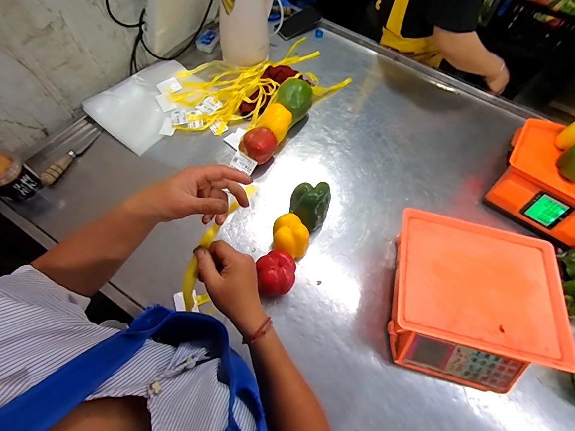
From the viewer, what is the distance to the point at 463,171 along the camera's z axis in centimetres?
81.2

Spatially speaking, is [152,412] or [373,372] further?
[373,372]

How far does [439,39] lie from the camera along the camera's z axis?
2.730 ft

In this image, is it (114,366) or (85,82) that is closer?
(114,366)

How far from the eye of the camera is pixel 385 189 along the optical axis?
2.464 feet

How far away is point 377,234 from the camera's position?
69.4 cm

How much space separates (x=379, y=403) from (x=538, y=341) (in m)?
0.291

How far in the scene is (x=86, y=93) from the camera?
765mm

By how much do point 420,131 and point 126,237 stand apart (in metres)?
0.818

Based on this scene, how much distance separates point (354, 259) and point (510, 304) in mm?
290

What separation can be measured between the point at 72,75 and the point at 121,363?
768 mm

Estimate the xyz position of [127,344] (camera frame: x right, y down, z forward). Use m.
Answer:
(-0.144, 0.116, 0.262)

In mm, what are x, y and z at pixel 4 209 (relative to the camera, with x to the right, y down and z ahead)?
(-606, -13, 623)

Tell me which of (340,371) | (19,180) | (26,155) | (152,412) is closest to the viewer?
(152,412)

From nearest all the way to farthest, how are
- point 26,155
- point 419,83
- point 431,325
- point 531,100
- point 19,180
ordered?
point 431,325, point 19,180, point 26,155, point 419,83, point 531,100

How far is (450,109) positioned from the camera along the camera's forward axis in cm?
91.1

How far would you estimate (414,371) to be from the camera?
0.568 m

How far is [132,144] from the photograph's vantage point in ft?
2.438

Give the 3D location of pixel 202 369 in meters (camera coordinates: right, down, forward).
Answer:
(-0.082, 0.151, 0.284)

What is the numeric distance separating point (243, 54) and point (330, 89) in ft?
1.013

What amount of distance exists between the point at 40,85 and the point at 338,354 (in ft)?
2.906

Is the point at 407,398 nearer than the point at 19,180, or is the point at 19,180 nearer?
the point at 407,398

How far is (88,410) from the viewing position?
0.217 m
